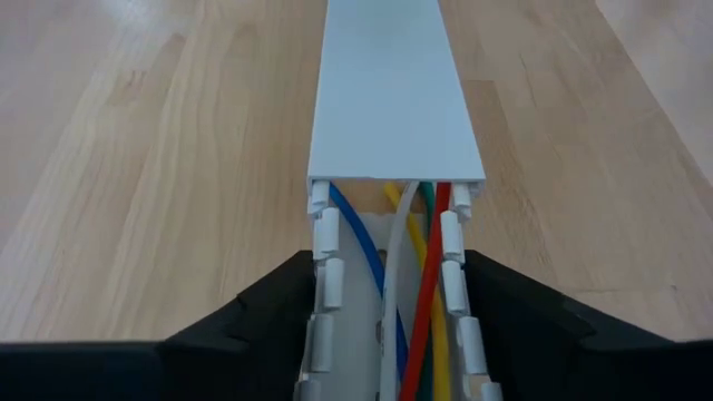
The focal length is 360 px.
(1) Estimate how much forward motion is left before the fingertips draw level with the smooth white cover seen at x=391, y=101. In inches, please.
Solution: Something like 1.2 inches.
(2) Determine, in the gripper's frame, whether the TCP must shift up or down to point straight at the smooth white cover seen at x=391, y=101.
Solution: Go up.
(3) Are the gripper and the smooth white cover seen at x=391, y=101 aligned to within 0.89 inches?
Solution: no
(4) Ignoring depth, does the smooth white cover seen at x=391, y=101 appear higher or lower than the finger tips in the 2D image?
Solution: The smooth white cover seen at x=391, y=101 is higher in the 2D image.
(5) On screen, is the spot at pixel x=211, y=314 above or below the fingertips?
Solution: In the 2D image, the spot at pixel x=211, y=314 is below the fingertips.
